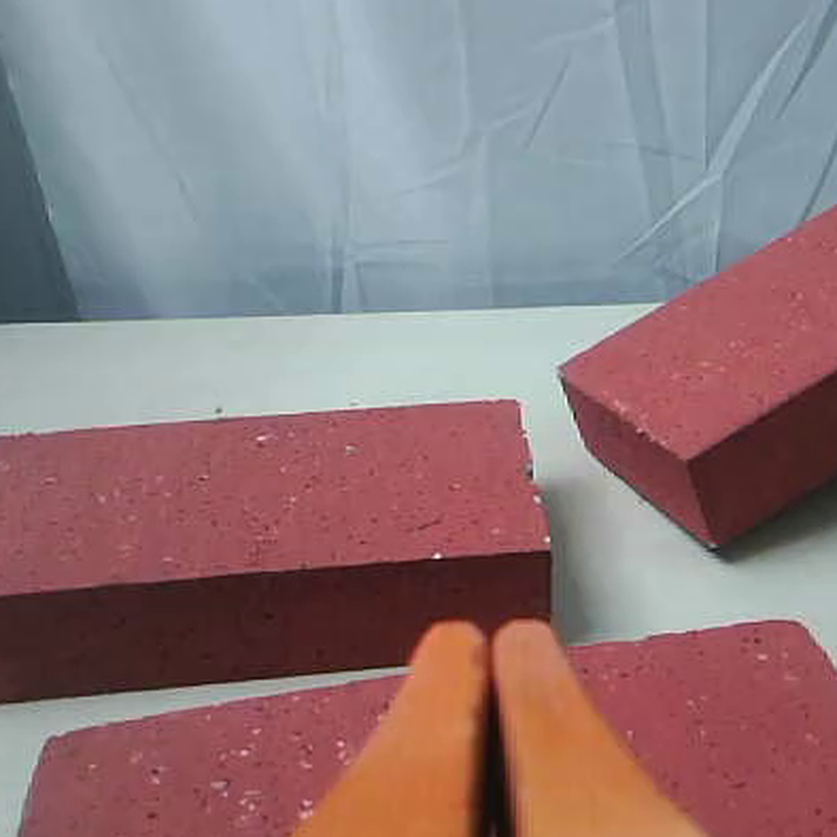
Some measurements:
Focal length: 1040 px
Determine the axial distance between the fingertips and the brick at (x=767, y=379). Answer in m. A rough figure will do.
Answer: 0.32
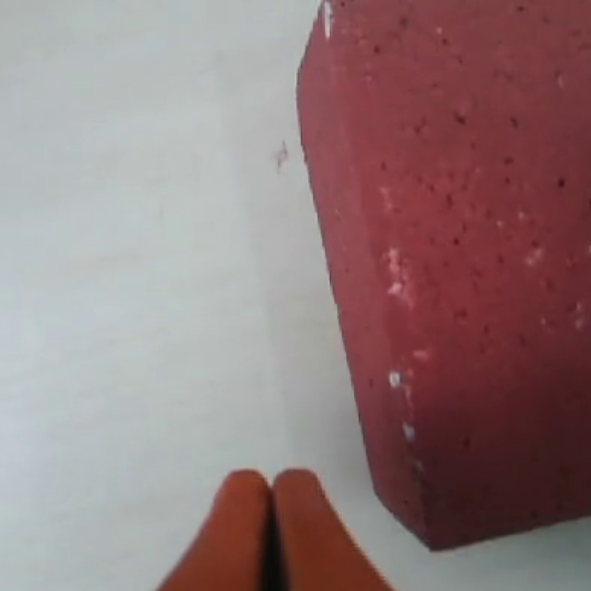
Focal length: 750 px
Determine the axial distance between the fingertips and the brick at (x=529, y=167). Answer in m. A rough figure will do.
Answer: 0.05
